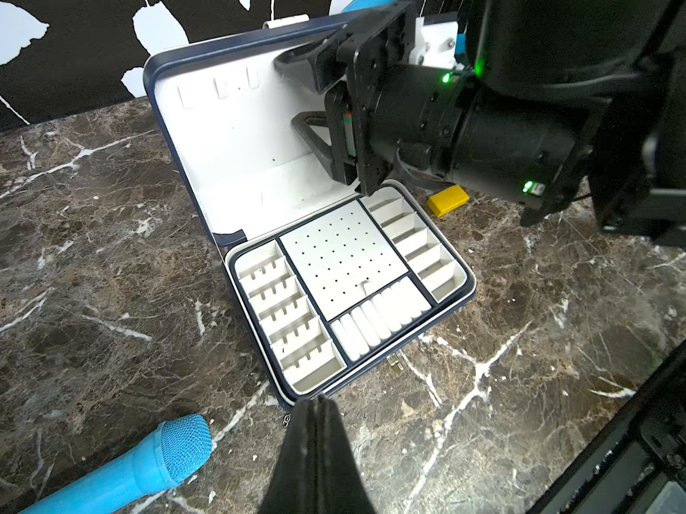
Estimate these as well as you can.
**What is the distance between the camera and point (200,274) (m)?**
It's about 0.344 m away.

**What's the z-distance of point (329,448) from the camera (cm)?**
Around 7.2 cm.

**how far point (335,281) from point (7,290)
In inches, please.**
It's about 14.7 in.

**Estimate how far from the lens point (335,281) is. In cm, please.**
I'd say 29.9 cm.

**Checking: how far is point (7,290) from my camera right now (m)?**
0.294 m or so.

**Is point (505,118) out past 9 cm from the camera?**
Yes.

